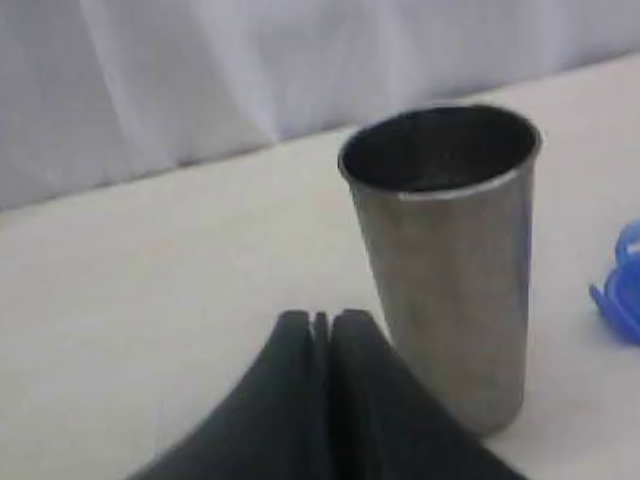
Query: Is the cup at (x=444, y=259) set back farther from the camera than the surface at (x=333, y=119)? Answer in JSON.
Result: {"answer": false}
